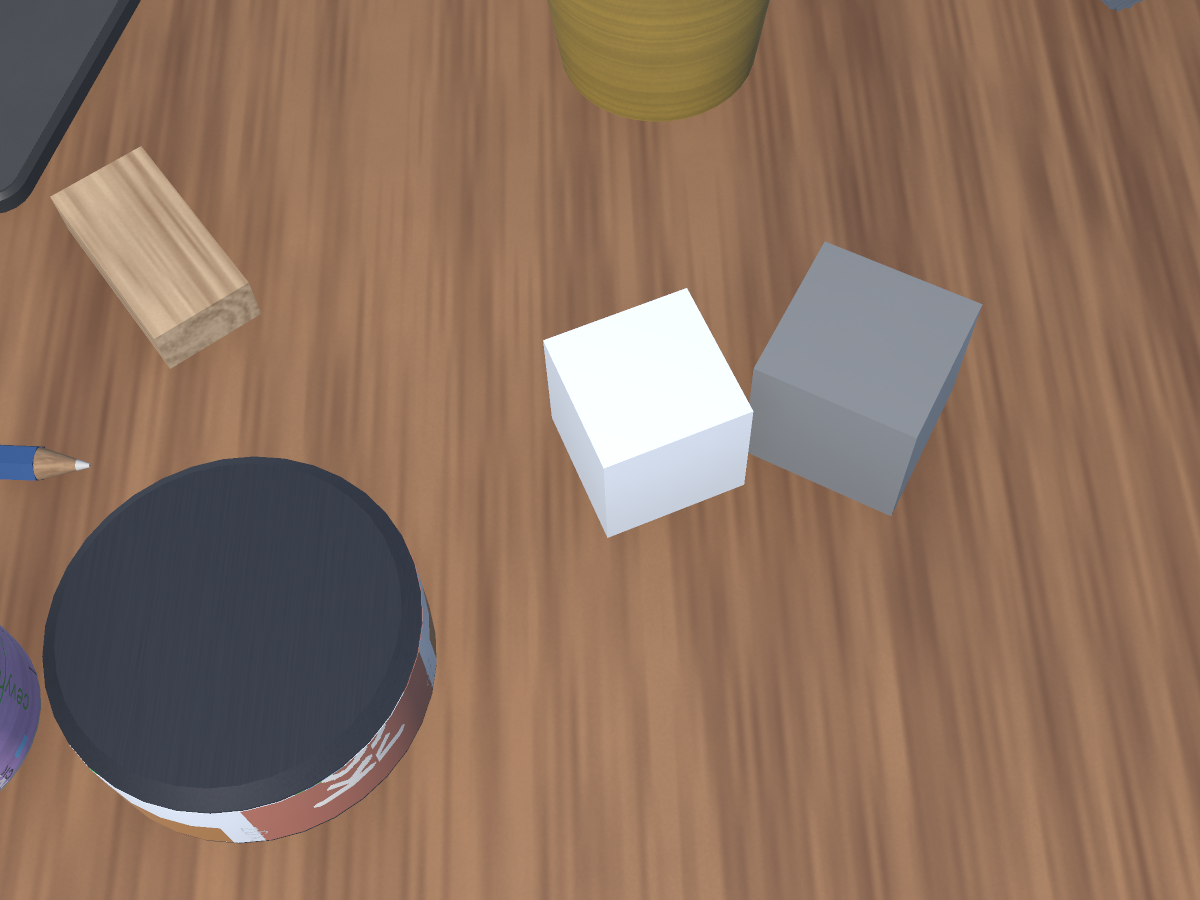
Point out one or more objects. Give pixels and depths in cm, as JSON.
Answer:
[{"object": "can", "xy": [242, 649], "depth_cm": 32.9}, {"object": "block", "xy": [157, 256], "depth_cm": 40.5}]

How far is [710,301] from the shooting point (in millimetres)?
411

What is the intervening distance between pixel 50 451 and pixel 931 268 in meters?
0.240

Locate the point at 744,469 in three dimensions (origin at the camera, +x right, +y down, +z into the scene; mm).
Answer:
(36, 5, 376)

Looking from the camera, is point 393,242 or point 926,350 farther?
point 393,242

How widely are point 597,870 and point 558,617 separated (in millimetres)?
62

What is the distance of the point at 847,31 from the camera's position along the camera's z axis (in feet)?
1.495

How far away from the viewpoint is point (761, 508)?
0.381 meters

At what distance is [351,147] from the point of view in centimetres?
44.0

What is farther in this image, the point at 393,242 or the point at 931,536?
the point at 393,242

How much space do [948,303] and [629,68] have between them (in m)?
0.120

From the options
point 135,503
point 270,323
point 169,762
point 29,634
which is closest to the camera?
point 169,762

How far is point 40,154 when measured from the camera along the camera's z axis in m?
0.433

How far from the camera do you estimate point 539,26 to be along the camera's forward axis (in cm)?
46.0

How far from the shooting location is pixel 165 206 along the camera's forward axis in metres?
0.413

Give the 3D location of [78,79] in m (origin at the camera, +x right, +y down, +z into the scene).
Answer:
(-0.155, -0.110, 0.445)

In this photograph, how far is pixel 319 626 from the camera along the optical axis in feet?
1.087

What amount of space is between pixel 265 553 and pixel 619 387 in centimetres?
9.0
